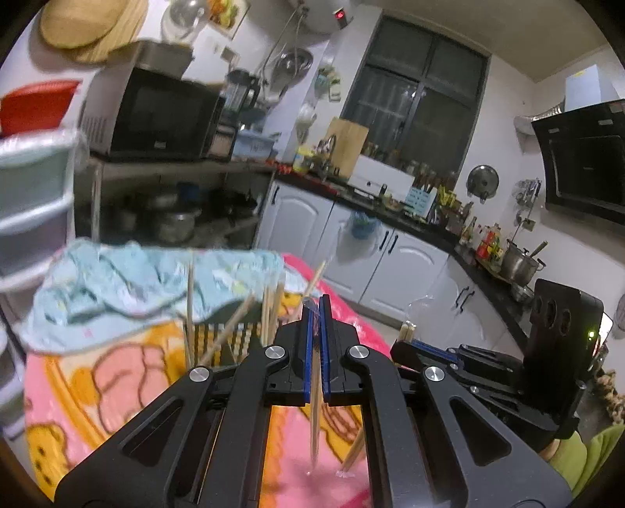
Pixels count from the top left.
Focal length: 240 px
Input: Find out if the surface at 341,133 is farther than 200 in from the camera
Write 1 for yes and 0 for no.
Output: 0
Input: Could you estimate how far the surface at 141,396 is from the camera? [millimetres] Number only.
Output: 240
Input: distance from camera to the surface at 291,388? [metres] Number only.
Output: 0.066
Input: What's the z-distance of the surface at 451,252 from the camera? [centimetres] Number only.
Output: 135.3
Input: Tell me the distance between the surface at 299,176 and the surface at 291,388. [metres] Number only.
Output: 1.507
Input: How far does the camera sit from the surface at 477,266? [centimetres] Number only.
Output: 107.1
